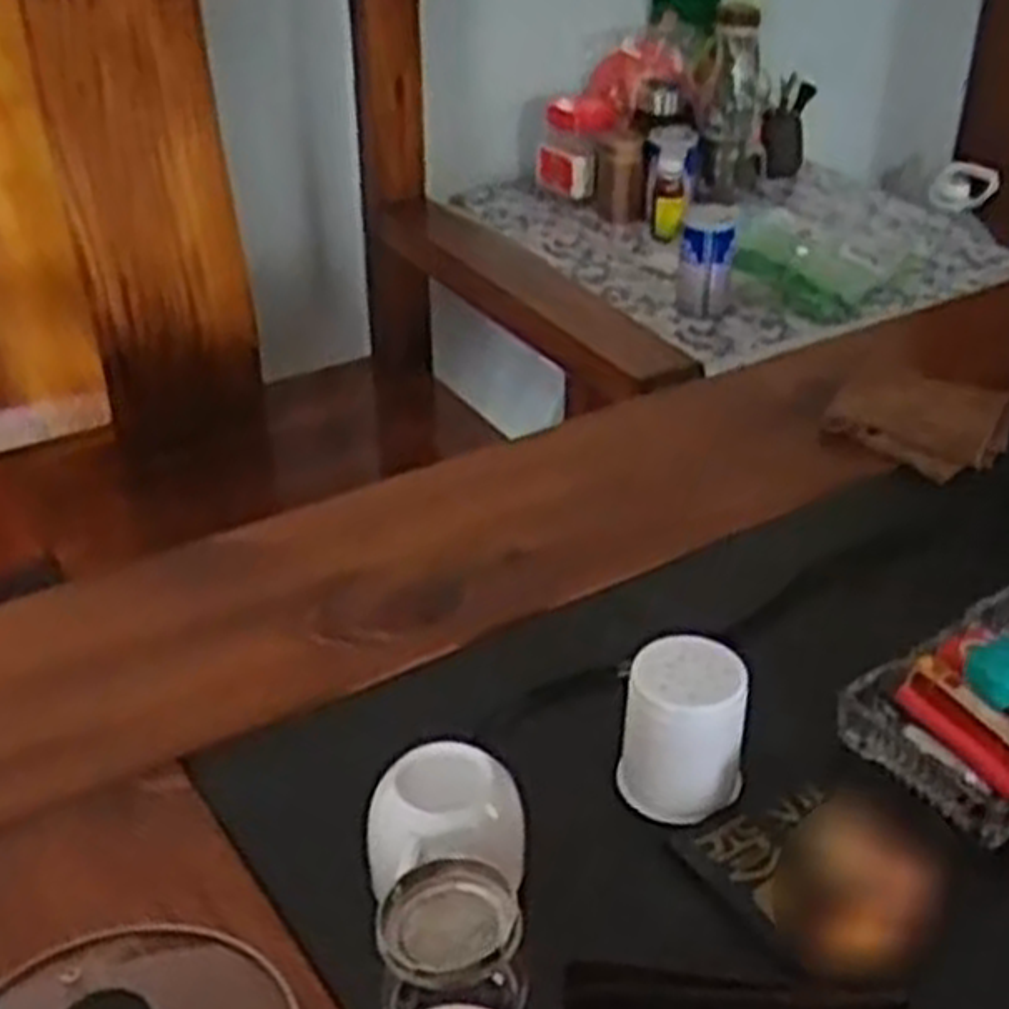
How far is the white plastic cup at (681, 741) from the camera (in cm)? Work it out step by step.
Edges: (690, 634), (674, 825)
True size ~ 10.5 cm
Size in the image = sqrt((690 - 674)**2 + (825 - 634)**2) = 192 px
Focal length ~ 1320 px
Distance = focal length * true size / size in the image = 1320 * 10.5 / 192 = 72.2 cm
